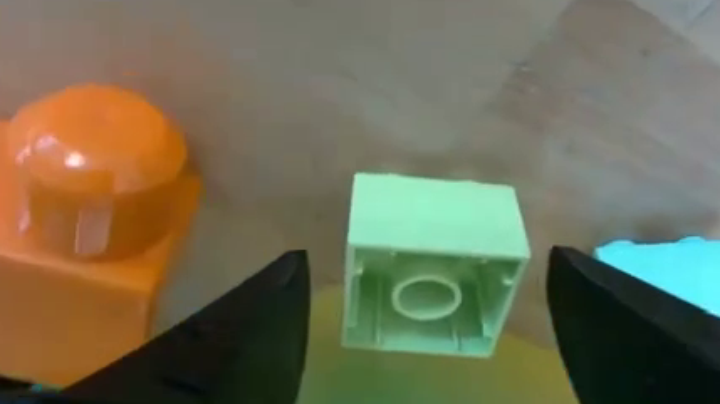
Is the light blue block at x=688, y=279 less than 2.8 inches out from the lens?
No
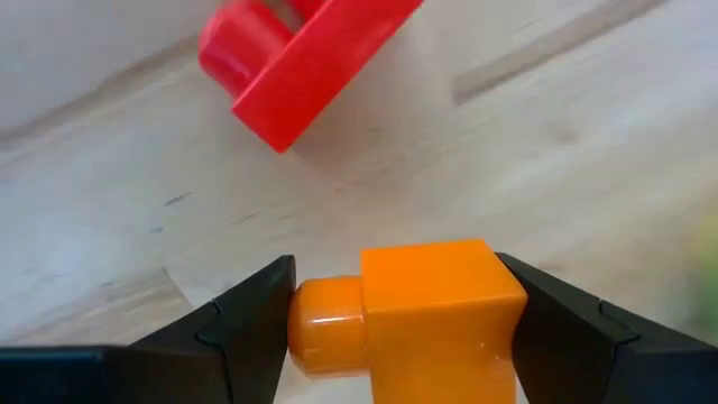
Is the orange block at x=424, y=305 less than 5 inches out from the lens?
Yes
